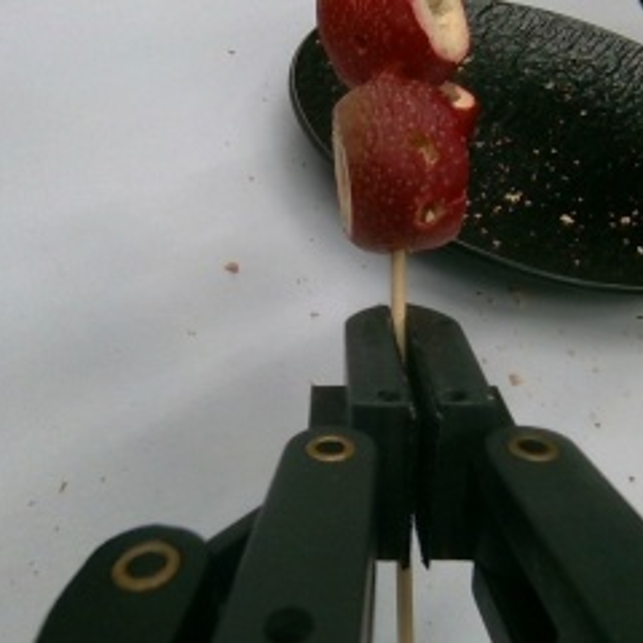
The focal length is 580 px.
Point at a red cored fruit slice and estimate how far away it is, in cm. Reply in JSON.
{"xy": [397, 140], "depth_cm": 8.5}
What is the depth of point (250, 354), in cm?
17.0
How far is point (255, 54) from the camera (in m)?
0.282
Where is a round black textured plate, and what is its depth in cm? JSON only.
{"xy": [630, 194], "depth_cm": 23.3}
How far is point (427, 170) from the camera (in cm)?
8.6
